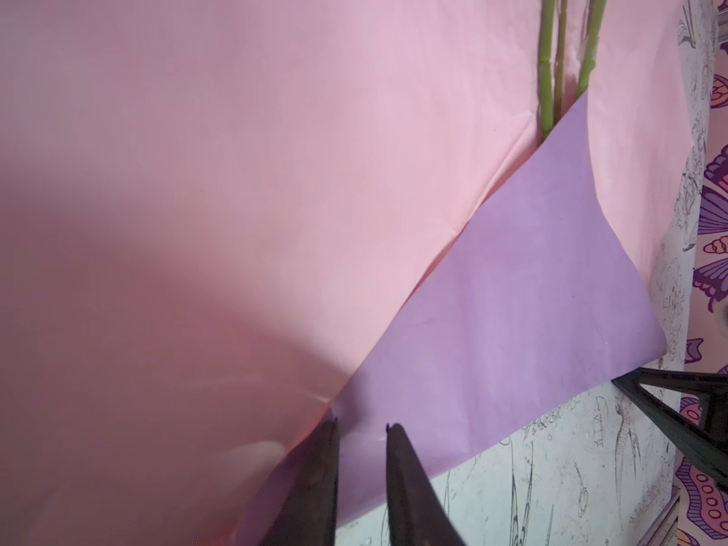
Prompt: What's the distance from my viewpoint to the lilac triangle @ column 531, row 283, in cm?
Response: 15.3 cm.

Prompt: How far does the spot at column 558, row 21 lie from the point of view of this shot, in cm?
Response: 16.2 cm.

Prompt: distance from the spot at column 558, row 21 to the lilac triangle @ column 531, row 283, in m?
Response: 0.132 m.

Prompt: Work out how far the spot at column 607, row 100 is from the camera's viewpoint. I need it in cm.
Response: 20.7 cm.

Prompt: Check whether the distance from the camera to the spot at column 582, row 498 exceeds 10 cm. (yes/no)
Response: Yes.

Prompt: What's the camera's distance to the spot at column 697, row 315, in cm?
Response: 52.3 cm.

